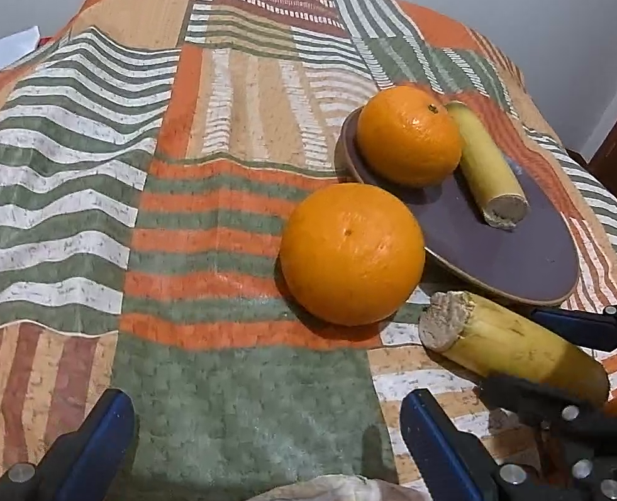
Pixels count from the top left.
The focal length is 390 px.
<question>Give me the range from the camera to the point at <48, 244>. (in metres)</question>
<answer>0.151 metres</answer>
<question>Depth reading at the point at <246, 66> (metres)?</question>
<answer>0.329 metres</answer>
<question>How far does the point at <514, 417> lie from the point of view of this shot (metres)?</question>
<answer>0.158 metres</answer>
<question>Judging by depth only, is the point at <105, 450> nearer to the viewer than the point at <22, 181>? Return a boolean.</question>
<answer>true</answer>
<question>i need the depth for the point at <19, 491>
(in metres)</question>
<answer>0.050 metres</answer>
